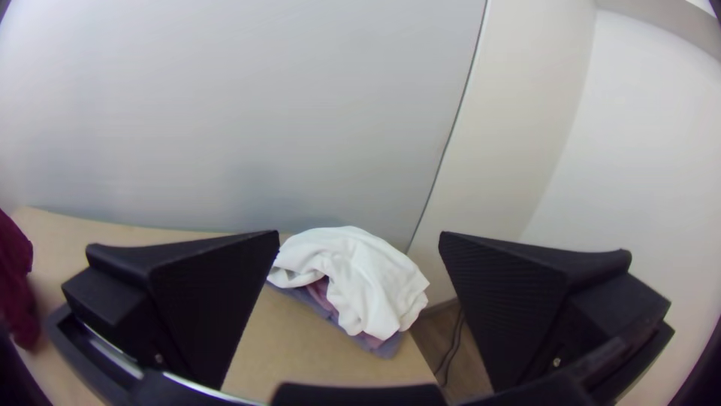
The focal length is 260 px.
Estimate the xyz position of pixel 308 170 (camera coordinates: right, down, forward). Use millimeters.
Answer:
(-131, -5, 632)

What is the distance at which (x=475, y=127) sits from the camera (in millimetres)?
777

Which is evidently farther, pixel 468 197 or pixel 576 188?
pixel 576 188

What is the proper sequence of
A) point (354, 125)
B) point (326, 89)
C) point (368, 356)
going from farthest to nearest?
1. point (354, 125)
2. point (326, 89)
3. point (368, 356)

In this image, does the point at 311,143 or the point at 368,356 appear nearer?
the point at 368,356

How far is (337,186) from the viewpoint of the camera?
687mm

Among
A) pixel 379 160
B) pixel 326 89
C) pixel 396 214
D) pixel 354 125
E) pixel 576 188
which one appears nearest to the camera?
pixel 326 89

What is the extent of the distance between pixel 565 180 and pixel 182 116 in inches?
65.79

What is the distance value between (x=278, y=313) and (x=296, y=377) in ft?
0.435

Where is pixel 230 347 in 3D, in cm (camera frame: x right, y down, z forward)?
(-4.2, 5.7, 6.1)

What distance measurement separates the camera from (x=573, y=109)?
41.16 inches

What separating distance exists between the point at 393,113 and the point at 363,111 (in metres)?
0.085

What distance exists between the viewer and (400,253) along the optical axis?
468 millimetres

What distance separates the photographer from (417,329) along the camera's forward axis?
1254 millimetres

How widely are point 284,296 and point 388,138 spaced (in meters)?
0.465

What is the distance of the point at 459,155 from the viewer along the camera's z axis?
0.805m

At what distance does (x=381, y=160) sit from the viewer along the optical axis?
0.706 meters

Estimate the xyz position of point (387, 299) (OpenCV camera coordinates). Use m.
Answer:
(0.039, 0.190, 0.352)

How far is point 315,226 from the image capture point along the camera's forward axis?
2.350 feet

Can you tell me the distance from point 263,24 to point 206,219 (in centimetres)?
48.3

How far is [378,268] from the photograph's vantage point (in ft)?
1.288

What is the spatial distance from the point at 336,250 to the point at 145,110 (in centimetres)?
50.2

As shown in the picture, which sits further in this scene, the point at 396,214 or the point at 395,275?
the point at 396,214
